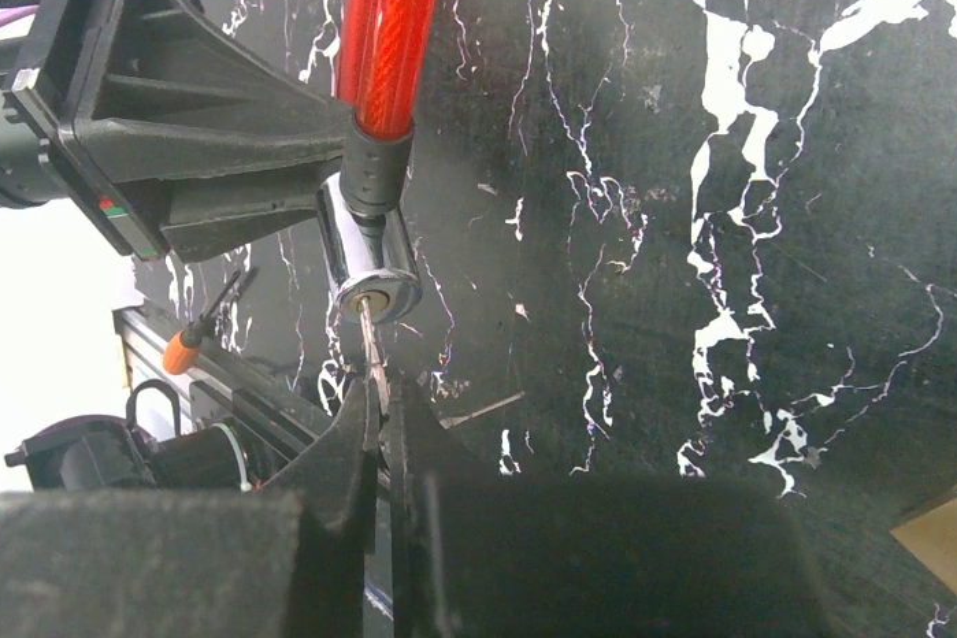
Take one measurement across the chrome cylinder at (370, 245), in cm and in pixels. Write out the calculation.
True span ≈ 2.3 cm
Endpoints: (325, 255), (408, 238)
Span in the image = sqrt((408 - 325)^2 + (255 - 238)^2) = 85 px
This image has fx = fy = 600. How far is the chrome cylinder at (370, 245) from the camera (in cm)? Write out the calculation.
Depth = focal length * true span / span in the image = 600 * 2.3 / 85 = 16.2 cm
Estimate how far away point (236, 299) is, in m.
0.434
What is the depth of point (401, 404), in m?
0.119
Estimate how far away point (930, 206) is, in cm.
13.3
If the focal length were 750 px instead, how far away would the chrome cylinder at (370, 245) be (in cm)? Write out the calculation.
Depth = focal length * true span / span in the image = 750 * 2.3 / 85 = 20.3 cm
